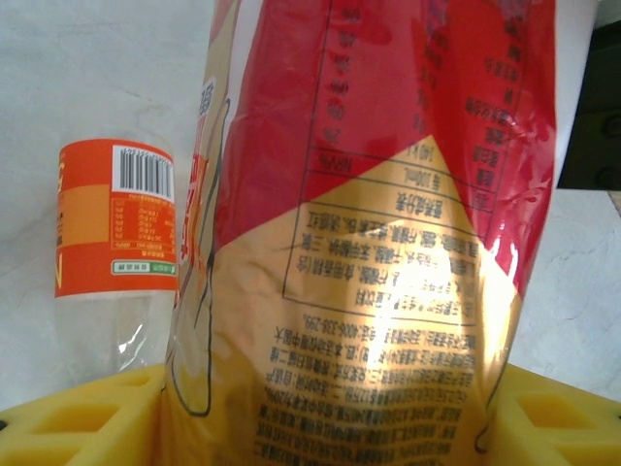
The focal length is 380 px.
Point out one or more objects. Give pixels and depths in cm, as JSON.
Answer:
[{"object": "red-and-gold bottle", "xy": [378, 223], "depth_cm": 5.3}]

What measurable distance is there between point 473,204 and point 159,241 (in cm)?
16.7

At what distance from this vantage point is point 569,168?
0.128m

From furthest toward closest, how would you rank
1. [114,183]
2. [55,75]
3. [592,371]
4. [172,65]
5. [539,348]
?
[592,371]
[539,348]
[172,65]
[55,75]
[114,183]

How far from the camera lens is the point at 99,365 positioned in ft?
0.687

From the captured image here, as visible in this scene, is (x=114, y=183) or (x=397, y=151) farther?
(x=114, y=183)

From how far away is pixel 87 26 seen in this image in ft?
0.869

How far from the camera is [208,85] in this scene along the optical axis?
74 mm

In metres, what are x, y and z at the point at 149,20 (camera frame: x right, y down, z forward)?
(-0.119, -0.163, 0.289)

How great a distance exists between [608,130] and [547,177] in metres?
0.081

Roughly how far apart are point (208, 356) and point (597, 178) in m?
0.130

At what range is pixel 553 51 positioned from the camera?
0.199 ft

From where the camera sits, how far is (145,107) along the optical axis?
10.50 inches

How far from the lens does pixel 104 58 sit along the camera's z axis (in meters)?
0.264

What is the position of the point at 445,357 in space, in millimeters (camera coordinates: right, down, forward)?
(21, 19, 57)

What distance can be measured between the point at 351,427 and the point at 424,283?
2.3cm

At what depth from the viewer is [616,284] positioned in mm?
487

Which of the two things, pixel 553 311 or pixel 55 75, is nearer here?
pixel 55 75
